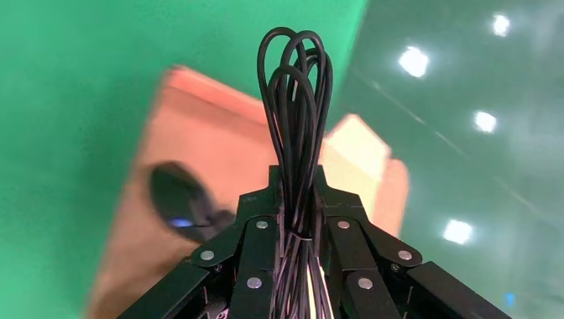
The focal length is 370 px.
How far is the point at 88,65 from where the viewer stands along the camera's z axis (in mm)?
313

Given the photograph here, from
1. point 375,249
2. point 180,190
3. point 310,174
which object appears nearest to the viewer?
point 375,249

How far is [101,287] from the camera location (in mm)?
313

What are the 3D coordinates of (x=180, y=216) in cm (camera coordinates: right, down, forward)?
(-10.0, 5.6, 35.3)

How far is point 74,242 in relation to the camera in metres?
0.30

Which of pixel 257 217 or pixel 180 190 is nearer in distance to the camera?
pixel 257 217

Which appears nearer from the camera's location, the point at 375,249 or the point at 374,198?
the point at 375,249

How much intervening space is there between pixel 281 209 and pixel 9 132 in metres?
0.27

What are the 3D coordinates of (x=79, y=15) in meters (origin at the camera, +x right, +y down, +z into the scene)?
(-0.172, -0.122, 0.310)

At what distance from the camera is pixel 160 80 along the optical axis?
0.35 meters

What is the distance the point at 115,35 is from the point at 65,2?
1.71 inches

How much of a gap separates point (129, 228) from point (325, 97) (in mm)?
257

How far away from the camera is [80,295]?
30.5 cm

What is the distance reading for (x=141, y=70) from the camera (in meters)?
0.34

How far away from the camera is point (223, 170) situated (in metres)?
0.38

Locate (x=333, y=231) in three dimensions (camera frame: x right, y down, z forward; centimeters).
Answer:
(1.6, 2.2, 11.0)

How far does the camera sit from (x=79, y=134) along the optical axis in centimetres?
30.8

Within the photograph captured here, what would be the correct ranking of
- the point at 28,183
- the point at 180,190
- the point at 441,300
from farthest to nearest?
the point at 180,190 → the point at 28,183 → the point at 441,300

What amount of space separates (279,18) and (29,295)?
365 millimetres

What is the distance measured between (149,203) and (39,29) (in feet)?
0.55

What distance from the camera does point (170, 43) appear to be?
0.35 m

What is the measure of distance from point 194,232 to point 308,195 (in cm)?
24.6
